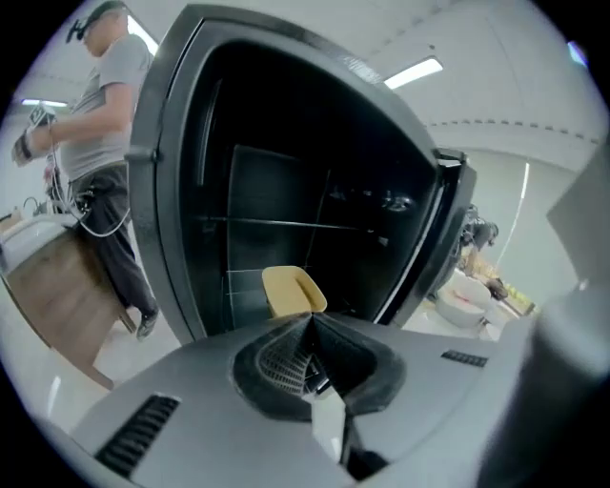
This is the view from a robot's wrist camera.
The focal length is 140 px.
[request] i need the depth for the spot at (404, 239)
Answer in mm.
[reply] 241 mm.
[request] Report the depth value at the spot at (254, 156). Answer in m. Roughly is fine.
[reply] 0.32 m.
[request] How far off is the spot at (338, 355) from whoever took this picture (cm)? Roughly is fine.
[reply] 7 cm.
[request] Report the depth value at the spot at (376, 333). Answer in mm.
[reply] 66 mm.
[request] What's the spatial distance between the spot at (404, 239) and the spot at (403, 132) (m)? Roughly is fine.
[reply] 0.19 m.
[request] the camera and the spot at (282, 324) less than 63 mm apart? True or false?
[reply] False.
